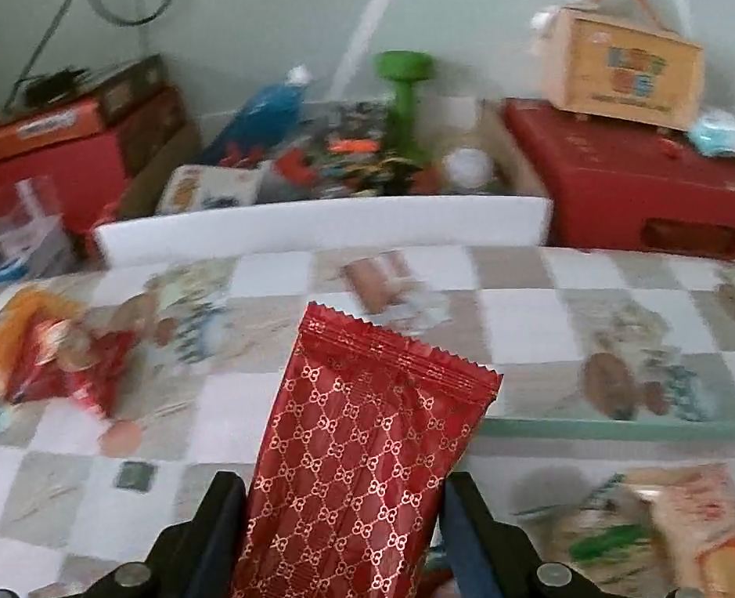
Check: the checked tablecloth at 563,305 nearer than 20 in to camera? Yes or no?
yes
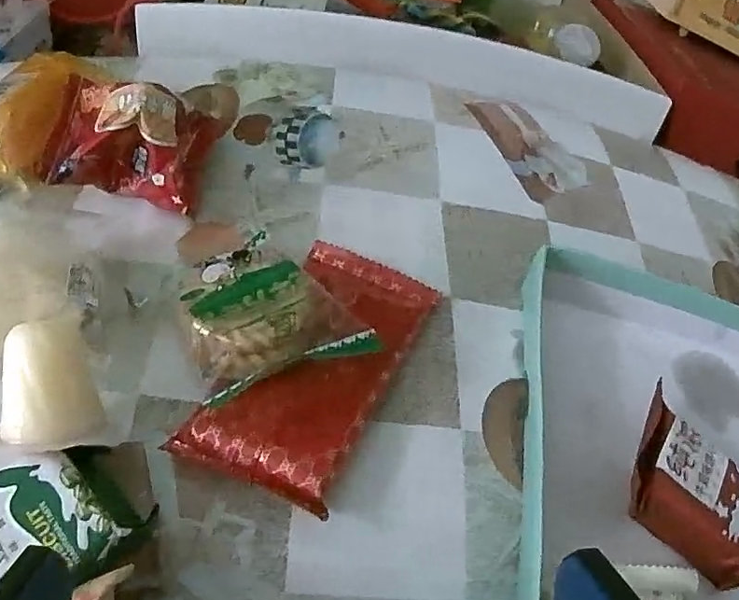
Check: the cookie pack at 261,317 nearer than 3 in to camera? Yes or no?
no
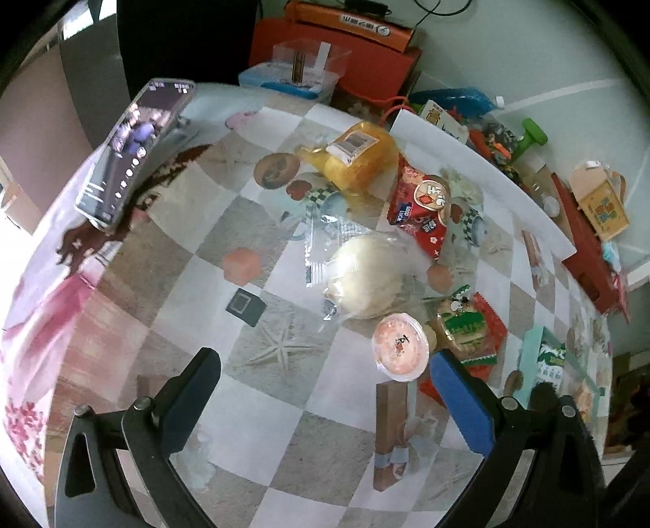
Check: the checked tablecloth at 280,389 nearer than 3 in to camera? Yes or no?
no
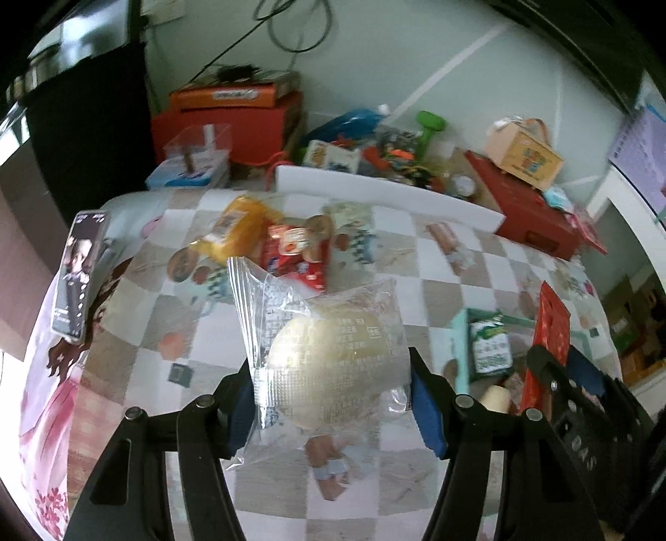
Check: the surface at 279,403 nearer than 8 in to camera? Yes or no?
yes
